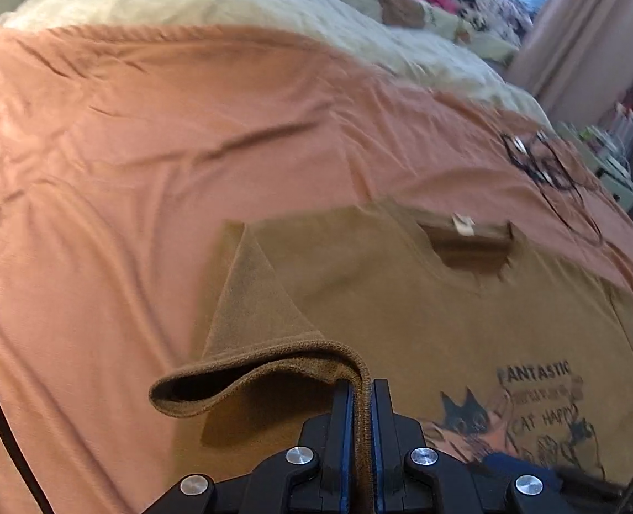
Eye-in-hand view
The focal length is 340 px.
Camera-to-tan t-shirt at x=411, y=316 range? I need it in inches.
10.4 in
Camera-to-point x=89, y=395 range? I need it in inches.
6.7 in
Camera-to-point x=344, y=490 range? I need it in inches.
2.5 in
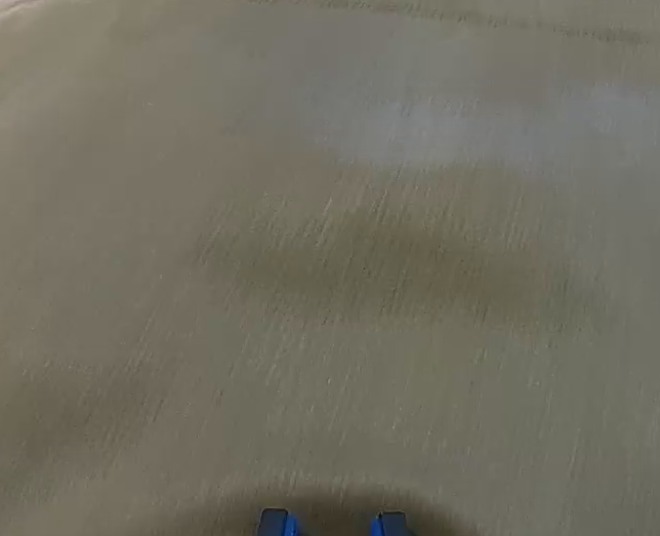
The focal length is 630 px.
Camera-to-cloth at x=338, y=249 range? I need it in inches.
6.2 in
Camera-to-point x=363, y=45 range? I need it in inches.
7.9 in
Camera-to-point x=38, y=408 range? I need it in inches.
5.6 in
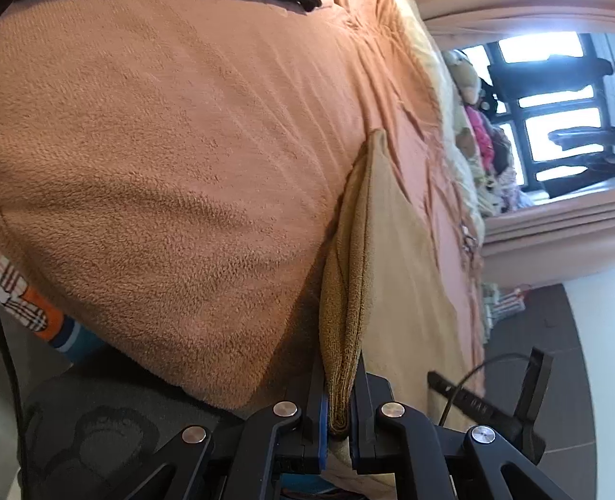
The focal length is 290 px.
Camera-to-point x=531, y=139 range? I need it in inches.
79.4 in
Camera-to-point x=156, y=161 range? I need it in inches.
4.0 in
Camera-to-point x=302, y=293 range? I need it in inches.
6.6 in
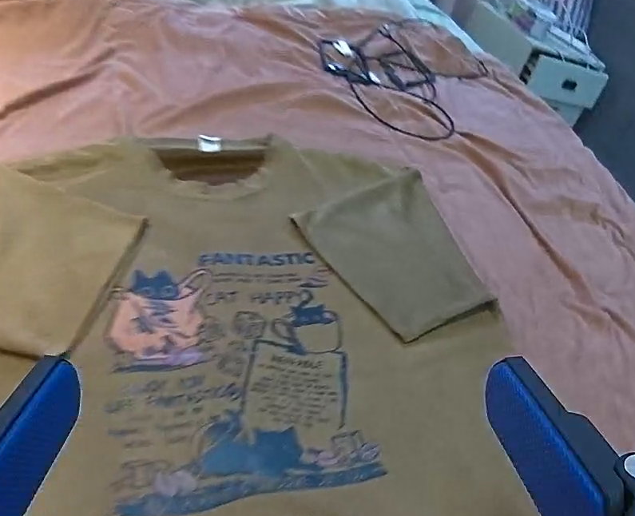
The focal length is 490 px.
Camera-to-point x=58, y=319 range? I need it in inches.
14.5 in
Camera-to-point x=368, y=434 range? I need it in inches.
14.6 in
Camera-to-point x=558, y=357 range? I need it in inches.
18.7 in
